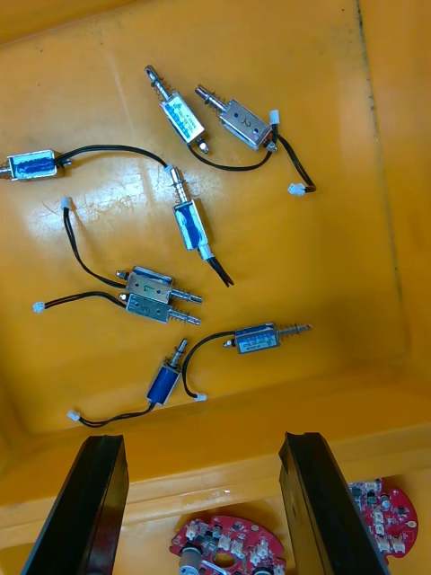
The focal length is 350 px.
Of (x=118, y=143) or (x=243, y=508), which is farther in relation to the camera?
(x=243, y=508)

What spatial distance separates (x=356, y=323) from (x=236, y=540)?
0.648 ft

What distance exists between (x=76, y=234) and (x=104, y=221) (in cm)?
2.2

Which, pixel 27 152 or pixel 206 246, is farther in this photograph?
pixel 27 152

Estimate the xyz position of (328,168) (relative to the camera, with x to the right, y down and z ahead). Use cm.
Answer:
(7.8, -7.1, 22.7)

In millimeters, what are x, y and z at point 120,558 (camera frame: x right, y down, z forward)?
(-75, 242, 302)

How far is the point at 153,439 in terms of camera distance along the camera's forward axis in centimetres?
24.2

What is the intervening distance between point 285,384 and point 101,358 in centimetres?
13.7

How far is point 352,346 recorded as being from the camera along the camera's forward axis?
254mm

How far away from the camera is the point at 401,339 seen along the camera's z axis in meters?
0.252

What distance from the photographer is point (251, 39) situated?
21.3 cm

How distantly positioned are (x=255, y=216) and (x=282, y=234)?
0.022 meters

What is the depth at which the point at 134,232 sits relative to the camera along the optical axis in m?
0.240

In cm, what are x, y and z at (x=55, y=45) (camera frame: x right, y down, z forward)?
(-9.4, -14.4, 21.6)

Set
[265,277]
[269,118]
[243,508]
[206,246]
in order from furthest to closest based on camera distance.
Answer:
[243,508] → [265,277] → [269,118] → [206,246]

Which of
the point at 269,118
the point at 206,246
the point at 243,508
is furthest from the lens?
the point at 243,508

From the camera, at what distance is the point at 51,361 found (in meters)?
0.264

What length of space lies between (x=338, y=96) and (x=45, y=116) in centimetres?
18.6

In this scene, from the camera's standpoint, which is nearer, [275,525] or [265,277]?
[265,277]

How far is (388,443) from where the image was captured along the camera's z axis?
198 mm

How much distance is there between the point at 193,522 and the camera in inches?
10.94

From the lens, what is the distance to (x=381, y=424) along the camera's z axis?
0.665ft

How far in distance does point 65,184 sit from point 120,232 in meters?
0.048
